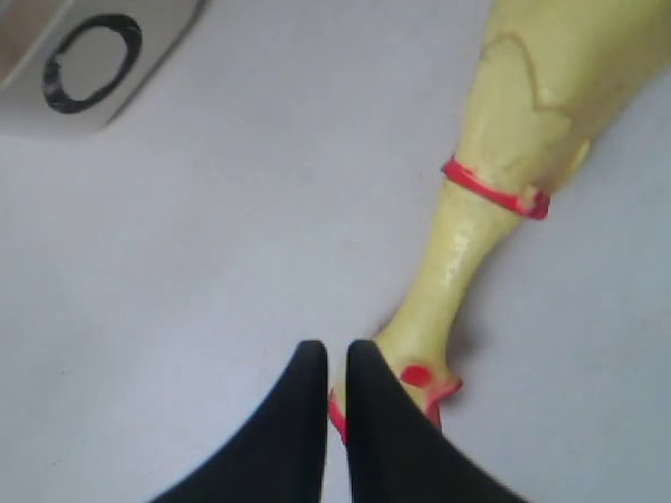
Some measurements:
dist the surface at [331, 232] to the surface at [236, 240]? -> 0.059 m
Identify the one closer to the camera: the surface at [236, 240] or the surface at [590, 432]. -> The surface at [590, 432]
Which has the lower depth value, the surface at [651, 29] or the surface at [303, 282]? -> The surface at [651, 29]
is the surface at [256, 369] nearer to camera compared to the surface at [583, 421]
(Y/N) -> N
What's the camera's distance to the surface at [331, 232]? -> 0.309 m
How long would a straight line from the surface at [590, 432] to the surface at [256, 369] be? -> 0.179 m
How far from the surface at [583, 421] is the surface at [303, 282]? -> 0.160 m
